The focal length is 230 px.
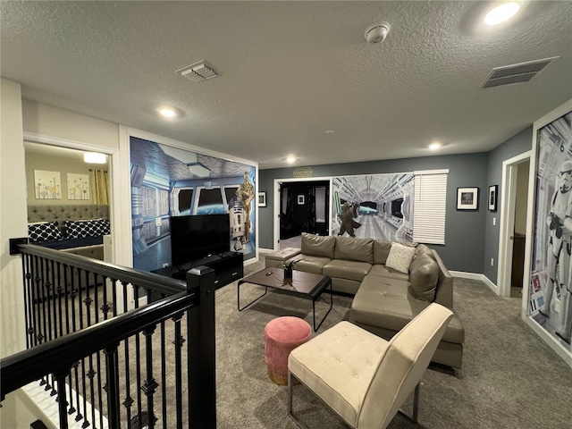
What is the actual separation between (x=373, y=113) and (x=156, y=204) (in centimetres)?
325

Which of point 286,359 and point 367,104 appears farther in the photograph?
point 367,104

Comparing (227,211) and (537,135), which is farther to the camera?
(227,211)

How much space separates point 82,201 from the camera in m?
5.58

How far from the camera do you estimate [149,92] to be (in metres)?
2.13

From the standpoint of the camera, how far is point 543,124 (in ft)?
8.63

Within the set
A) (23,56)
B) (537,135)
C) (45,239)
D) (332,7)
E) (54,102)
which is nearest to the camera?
(332,7)

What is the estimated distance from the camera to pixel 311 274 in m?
3.40

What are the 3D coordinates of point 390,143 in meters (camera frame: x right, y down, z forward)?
(1.74, -1.19, 3.87)

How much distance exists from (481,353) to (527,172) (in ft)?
12.0

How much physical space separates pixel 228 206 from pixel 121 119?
8.04 ft

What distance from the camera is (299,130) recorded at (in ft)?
10.6

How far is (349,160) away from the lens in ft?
17.8

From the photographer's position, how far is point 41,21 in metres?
1.31

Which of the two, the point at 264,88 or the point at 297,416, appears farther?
the point at 264,88

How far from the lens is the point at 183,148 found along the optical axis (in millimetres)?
3930

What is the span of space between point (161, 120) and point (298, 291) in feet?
8.81

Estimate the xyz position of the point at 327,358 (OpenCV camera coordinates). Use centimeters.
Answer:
(28, 96, 155)

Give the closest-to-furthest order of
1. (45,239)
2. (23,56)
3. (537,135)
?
(23,56)
(537,135)
(45,239)

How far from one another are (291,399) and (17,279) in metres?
2.53

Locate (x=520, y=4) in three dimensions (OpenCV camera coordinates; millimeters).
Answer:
(1190, -1063, 1177)

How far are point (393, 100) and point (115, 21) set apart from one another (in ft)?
7.36

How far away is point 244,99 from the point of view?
7.47 ft
